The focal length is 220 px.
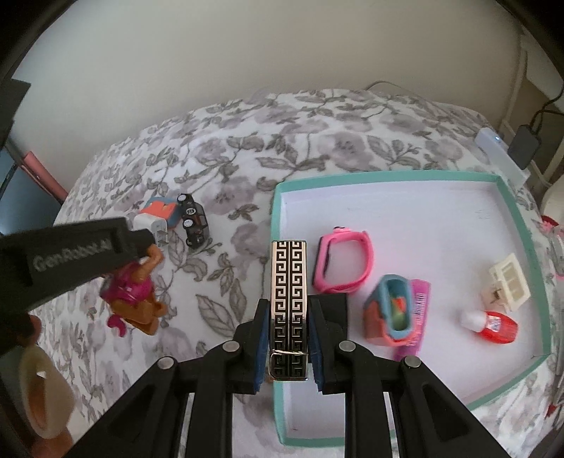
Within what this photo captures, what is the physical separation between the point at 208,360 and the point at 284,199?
0.604 ft

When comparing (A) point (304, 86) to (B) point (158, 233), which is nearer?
(B) point (158, 233)

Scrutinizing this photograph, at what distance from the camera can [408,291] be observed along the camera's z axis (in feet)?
0.345

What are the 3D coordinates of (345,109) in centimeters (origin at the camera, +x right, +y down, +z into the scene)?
(10.1, -23.3, 30.1)

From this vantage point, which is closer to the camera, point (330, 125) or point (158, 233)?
point (158, 233)

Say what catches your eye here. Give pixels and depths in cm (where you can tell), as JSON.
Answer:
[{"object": "orange-and-blue toy block", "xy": [387, 310], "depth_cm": 10.2}, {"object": "pink wristband", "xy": [340, 260], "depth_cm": 19.1}, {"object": "small red bottle", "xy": [494, 322]}]

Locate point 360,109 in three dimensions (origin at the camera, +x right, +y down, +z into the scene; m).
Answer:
(0.125, -0.233, 0.296)

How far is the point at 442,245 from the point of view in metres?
0.176

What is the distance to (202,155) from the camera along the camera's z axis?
1.020 ft

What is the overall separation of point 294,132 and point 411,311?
0.943ft

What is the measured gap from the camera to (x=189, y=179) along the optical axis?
0.293 meters

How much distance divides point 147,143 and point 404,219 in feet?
1.830

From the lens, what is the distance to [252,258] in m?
0.215

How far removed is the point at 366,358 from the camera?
69mm

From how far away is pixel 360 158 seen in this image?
247 mm

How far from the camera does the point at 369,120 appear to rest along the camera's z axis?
0.916ft

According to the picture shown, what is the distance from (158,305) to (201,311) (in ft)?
0.305

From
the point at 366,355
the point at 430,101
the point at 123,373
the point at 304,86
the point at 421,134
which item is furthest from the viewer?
the point at 304,86
